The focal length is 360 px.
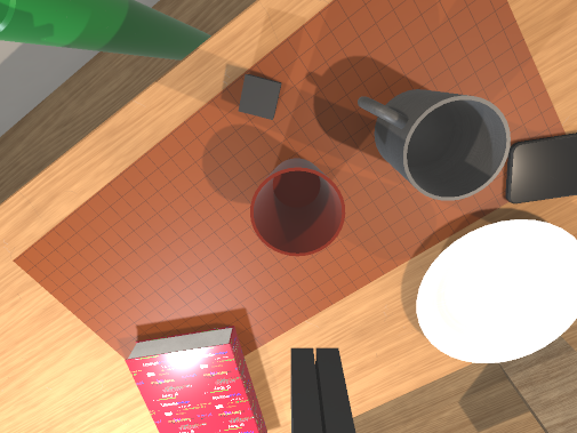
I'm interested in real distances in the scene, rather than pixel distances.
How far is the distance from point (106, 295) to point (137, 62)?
39.59 inches

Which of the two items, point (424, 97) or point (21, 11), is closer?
point (424, 97)

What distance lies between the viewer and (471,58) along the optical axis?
353mm

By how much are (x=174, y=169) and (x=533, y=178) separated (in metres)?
0.392

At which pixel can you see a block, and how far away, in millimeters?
(259, 96), 336 millimeters

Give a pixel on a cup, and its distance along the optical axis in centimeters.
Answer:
(297, 209), 40.4 centimeters

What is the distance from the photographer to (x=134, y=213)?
0.417 m

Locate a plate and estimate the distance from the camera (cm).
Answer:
[502,291], 44.7 cm

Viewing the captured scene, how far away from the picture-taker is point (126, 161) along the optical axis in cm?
39.5

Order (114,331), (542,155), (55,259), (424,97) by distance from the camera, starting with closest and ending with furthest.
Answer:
(424,97) → (542,155) → (55,259) → (114,331)

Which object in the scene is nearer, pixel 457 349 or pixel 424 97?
pixel 424 97

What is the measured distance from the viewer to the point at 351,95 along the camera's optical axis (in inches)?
14.43

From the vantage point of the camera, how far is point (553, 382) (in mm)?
1422

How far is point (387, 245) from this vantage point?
0.429 metres

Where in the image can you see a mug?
(441, 141)

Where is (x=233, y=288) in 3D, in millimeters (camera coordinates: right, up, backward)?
(-69, -91, -454)

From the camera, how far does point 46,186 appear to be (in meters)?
0.407

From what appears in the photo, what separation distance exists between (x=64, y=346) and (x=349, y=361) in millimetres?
392

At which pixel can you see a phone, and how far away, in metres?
(544, 168), 0.384 metres

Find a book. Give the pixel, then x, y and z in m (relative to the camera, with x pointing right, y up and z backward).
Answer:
(198, 384), at (-0.118, -0.220, -0.469)

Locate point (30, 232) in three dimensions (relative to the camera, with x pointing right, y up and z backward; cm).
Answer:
(-30.8, -1.9, -42.8)

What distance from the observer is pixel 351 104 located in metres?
0.370

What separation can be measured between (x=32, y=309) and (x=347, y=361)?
42.5cm
